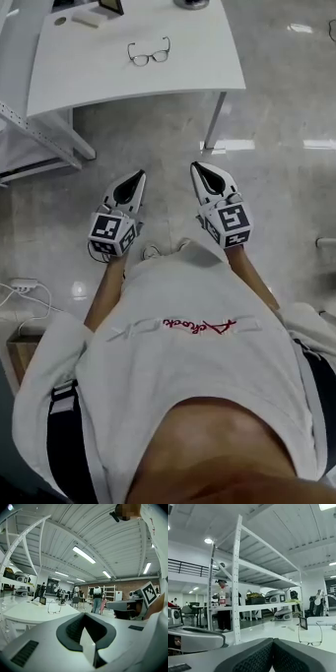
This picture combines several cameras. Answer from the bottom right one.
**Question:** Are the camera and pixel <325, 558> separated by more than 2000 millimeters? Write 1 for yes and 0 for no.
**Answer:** 1

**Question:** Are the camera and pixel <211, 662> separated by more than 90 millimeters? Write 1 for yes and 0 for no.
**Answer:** 0

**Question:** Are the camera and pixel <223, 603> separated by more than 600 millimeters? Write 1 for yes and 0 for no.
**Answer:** 1

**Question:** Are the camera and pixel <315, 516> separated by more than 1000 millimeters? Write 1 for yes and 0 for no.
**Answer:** 1

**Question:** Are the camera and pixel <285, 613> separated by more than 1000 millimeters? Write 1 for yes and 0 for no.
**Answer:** 1

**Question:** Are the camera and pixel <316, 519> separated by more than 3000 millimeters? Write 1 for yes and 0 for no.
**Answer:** 0

